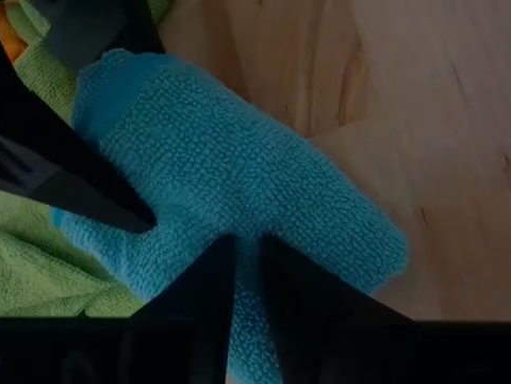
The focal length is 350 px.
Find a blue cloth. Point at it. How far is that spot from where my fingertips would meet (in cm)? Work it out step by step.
Where the fingertips would meet: pixel (254, 255), depth ≈ 11.0 cm
Blue cloth: pixel (230, 176), depth ≈ 10.2 cm
Ahead = object depth - fingertip depth = 10.2 - 11.0 = -0.8 cm
Right of the fingertips ≈ -0.8 cm
Down from the fingertips ≈ -2.5 cm
Distance = √(ahead² + right² + down²) = √((-0.8)² + (-0.8)² + (-2.5)²) = 2.7 cm
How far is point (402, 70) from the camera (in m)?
0.110
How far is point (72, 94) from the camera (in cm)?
16.7
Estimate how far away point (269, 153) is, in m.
0.102
